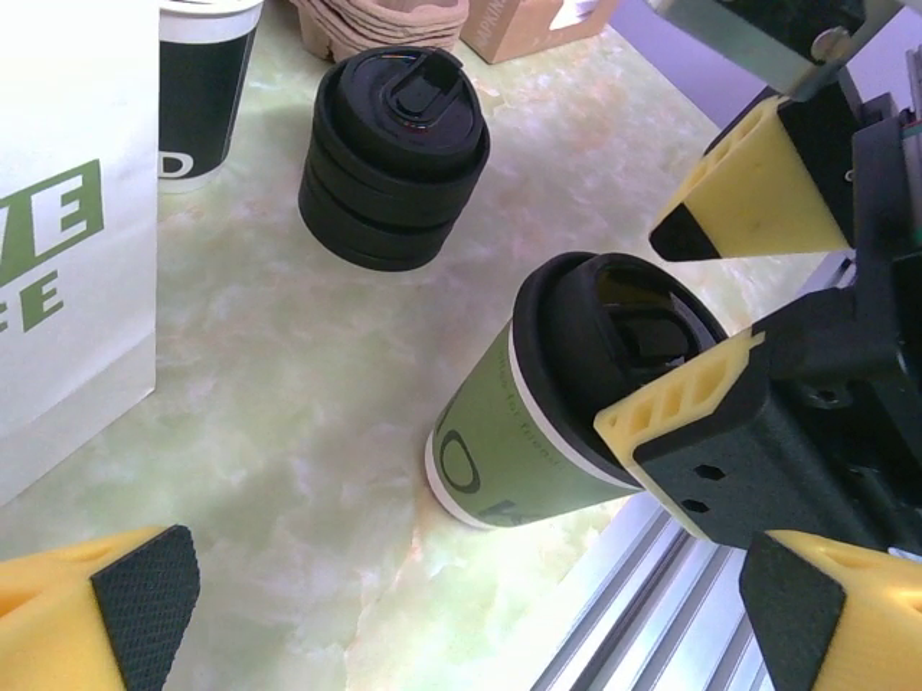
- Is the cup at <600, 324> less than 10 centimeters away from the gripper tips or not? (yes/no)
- Yes.
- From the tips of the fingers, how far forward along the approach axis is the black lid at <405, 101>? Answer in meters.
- ~0.220 meters.
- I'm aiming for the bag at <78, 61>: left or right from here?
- Left.
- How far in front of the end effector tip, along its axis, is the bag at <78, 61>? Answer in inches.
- ~2.0 inches.
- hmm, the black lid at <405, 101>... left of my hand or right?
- Left.
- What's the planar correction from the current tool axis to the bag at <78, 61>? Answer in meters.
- Left: 0.075 meters, up: 0.068 meters.
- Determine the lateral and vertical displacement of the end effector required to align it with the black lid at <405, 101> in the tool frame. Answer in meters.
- Left: 0.032 meters, up: 0.043 meters.
